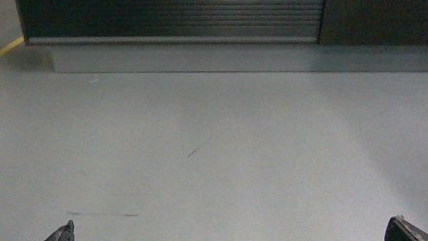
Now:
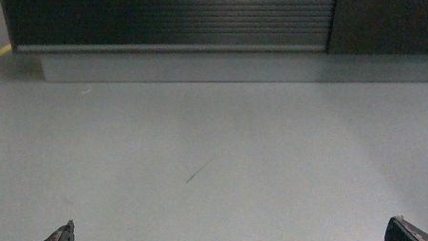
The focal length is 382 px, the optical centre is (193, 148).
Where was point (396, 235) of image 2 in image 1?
on the gripper
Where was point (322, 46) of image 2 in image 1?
[313, 38]
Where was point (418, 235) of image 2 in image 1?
on the gripper
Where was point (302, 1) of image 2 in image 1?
out of view
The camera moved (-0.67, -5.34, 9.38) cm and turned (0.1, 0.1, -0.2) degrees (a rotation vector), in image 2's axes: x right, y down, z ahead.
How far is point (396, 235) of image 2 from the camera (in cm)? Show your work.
Same point in image 1: it moves with the camera, so can't triangulate
Estimated depth ≈ 9.4 cm
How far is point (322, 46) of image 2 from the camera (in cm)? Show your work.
Same point in image 1: (313, 38)
Lens distortion: small
With the camera's turn undone = (313, 38) rotated by (-0.1, -0.1, 0.2) degrees = (313, 39)
Disparity in x = 313 - 322 = -9 px, too small to triangulate
Estimated depth ≈ 163.8 cm
